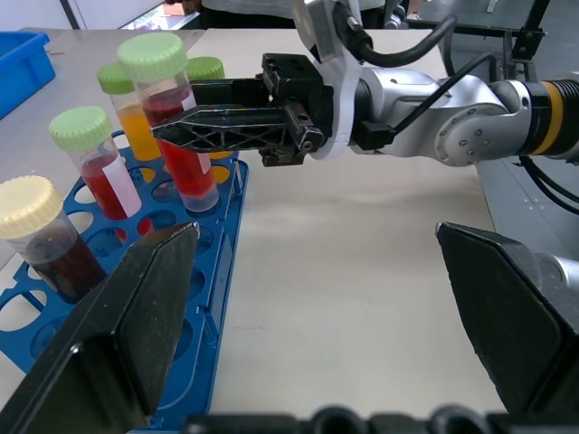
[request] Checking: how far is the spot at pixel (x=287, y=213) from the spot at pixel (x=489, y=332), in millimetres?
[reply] ~241 mm
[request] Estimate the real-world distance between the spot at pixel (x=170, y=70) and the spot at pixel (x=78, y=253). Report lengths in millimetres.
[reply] ~110 mm
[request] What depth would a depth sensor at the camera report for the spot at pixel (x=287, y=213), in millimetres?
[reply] ~313 mm
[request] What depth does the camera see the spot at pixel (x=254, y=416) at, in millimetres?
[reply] ~48 mm
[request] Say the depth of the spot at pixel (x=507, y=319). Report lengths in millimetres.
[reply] ~73 mm
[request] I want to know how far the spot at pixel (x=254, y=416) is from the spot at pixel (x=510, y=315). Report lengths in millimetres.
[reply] ~56 mm
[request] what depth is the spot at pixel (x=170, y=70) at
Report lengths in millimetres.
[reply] ~185 mm
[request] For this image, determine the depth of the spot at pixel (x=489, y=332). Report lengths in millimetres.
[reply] ~79 mm
